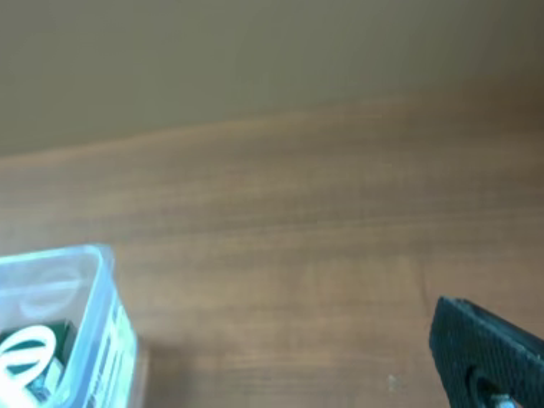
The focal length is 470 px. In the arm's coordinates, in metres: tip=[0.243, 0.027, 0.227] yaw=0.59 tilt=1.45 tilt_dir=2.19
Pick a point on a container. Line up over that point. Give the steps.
Container: pixel (48, 286)
Where the gripper would land: below the picture
Gap right in the picture ≈ -0.187 m
Gap up in the picture ≈ 0.200 m
Picture right, in the arm's axes = (cos(yaw), sin(yaw)) = (cos(0.59), sin(0.59)) = (0.831, 0.556)
Picture up, in the arm's axes = (-sin(yaw), cos(yaw)) = (-0.556, 0.831)
Move = gap right × picture right + gap up × picture up = -0.187 × (0.831, 0.556) + 0.200 × (-0.556, 0.831) = (-0.267, 0.062) m
Target = tip + move = (0.243, 0.027) + (-0.267, 0.062) = (-0.024, 0.089) m
Length of the move = √((-0.267)² + 0.062²) = 0.274 m
Lined up to begin with (within 0.02 m)? 0.274 ≥ 0.02, so no
